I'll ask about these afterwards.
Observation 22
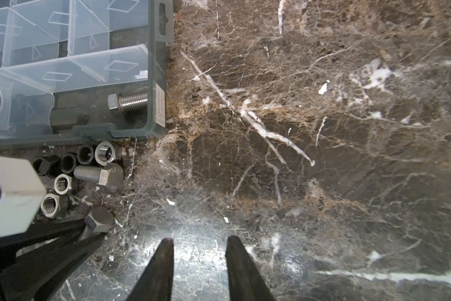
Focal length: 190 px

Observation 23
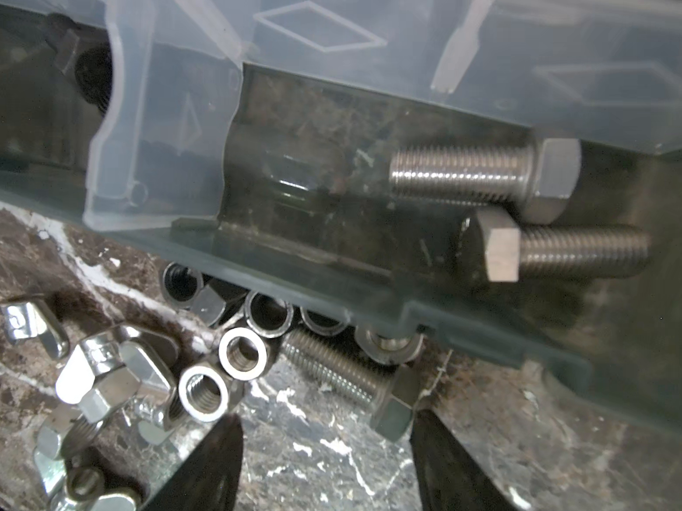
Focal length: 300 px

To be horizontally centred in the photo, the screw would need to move left.
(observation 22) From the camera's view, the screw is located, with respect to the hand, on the left.
